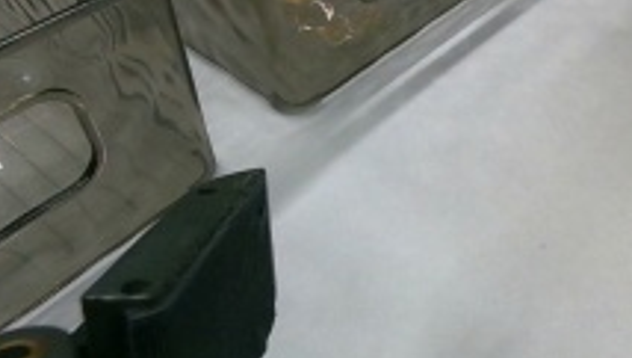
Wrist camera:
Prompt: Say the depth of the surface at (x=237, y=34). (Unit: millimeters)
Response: Approximately 226 millimeters

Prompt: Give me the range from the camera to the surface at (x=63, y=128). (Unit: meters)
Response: Approximately 0.235 meters

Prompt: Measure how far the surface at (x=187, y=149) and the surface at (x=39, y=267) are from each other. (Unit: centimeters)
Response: Approximately 5.0 centimeters

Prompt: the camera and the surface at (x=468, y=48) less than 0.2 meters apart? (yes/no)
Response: No

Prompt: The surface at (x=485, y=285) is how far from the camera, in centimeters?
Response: Approximately 18.2 centimeters

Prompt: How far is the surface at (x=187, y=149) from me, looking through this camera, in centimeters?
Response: Approximately 20.2 centimeters

